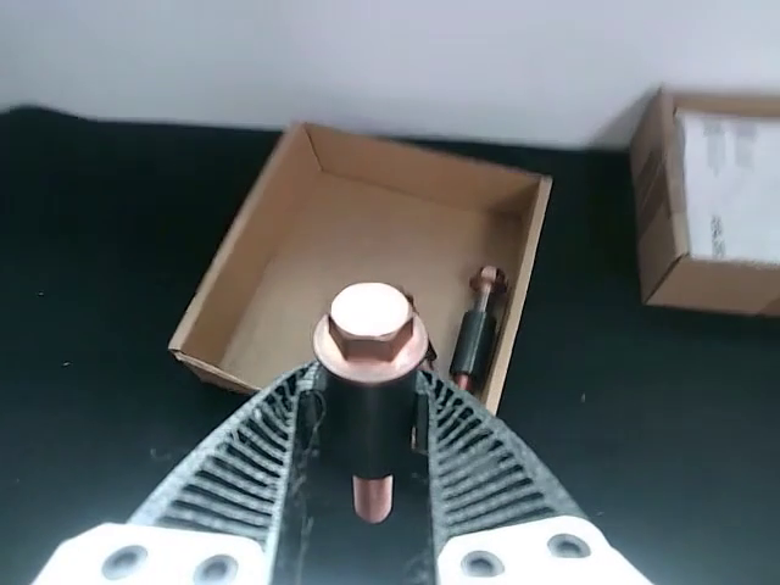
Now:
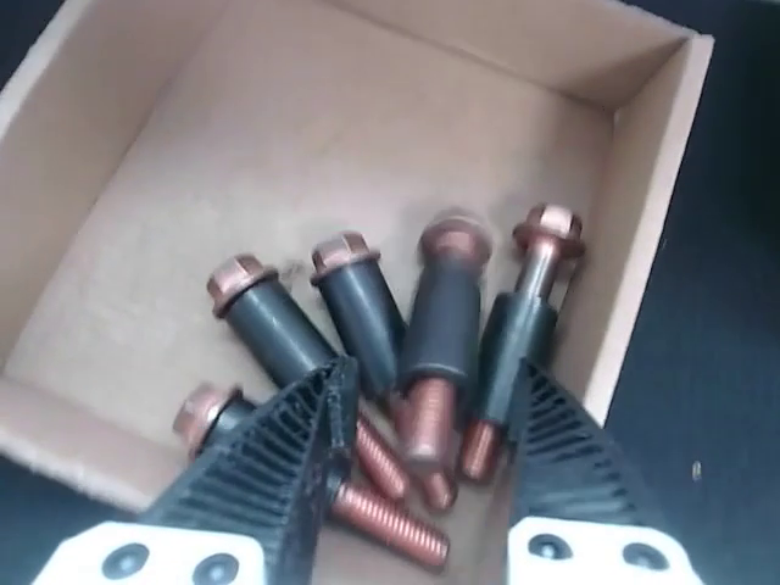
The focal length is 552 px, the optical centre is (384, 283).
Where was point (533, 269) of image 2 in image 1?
[481, 299]
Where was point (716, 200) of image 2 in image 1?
[580, 258]
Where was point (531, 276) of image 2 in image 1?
[480, 302]
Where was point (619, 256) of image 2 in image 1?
[516, 283]
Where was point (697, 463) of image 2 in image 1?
[583, 394]
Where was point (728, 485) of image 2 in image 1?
[602, 403]
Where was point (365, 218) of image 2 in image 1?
[391, 285]
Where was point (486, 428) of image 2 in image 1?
[462, 375]
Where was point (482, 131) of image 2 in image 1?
[449, 235]
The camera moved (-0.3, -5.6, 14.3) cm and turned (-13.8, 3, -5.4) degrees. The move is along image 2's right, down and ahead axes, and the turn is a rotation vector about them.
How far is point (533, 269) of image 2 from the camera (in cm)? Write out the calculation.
Match in image 1: (481, 299)
Lens distortion: small
With the camera's turn undone = (481, 299) rotated by (13.8, -3, 5.4) degrees = (457, 173)
Disparity in y = 173 - 269 = -96 px
Pixels from centre = 173 - 283 = -110 px
Depth = (focal length · move down - pixels from centre · move ahead) / disparity = (552 · (-5.6) - (-110) · 14.3) / (-96) = (-3091.2 - (-1573)) / (-96) = -1518.2 / (-96) = 15.8 cm
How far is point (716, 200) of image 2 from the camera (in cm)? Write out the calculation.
Match in image 1: (580, 258)
Lens distortion: small
With the camera's turn undone = (580, 258) rotated by (13.8, -3, 5.4) degrees = (562, 140)
Disparity in x = 562 - 716 = -154 px
Pixels from centre = 562 - 384 = 178 px
Depth = (focal length · move right - pixels from centre · move ahead) / disparity = (552 · (-0.3) - 178 · 14.3) / (-154) = (-165.6 - 2545.4) / (-154) = -2711 / (-154) = 17.6 cm
